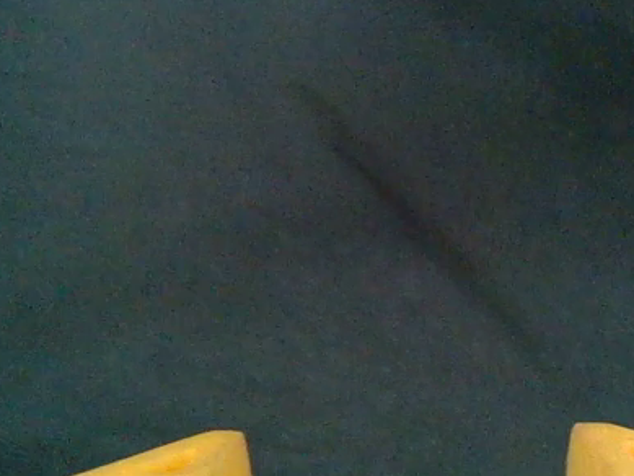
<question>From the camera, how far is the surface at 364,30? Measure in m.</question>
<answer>0.229</answer>
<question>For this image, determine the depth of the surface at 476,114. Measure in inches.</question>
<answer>8.1</answer>
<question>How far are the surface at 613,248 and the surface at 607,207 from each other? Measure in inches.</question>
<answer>0.5</answer>
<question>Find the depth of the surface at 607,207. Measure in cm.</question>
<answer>18.5</answer>
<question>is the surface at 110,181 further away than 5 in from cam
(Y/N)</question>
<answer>Y</answer>
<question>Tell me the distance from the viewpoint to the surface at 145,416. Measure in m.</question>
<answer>0.252</answer>
